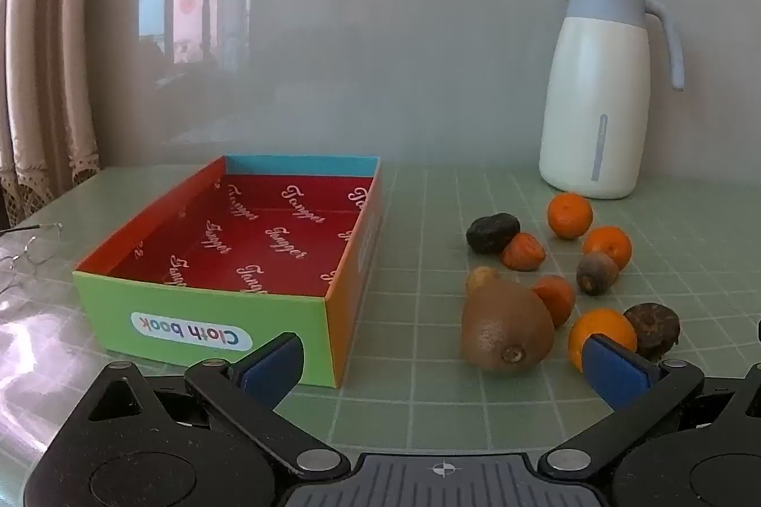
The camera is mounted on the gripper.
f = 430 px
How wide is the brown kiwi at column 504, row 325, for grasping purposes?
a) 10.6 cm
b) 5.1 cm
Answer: b)
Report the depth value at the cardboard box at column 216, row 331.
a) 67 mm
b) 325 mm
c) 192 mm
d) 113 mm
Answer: c)
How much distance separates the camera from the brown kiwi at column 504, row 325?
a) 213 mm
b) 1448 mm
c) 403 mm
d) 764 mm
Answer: a)
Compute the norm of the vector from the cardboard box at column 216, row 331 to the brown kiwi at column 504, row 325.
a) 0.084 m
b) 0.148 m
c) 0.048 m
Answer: b)
